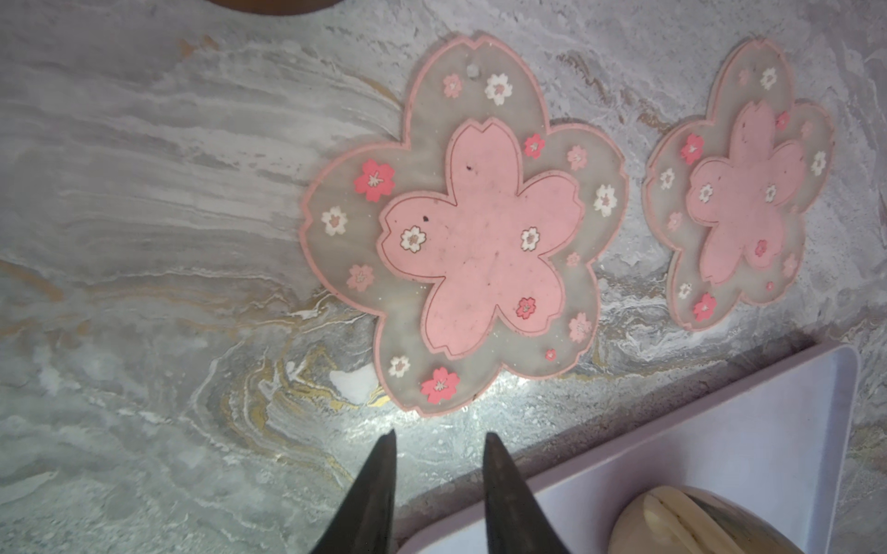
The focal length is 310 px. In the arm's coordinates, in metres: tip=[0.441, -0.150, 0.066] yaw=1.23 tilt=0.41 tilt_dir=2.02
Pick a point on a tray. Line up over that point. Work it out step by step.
Tray: at (756, 443)
Where the gripper would land: (404, 372)
Gap right in the image ≈ 0.272 m
Gap up in the image ≈ -0.099 m
Image right, in the arm's axes = (cos(yaw), sin(yaw)) = (cos(1.23), sin(1.23)) = (0.334, 0.942)
Image up, in the arm's axes = (-sin(yaw), cos(yaw)) = (-0.942, 0.334)
Move = gap right * image right + gap up * image up = 0.272 * (0.334, 0.942) + (-0.099) * (-0.942, 0.334) = (0.184, 0.223) m
Target = tip + move = (0.441, -0.150) + (0.184, 0.223) = (0.625, 0.073) m
Distance to move = sqrt(0.184^2 + 0.223^2) = 0.289 m
Lined up already (within 0.02 m)? 0.289 >= 0.02, so no
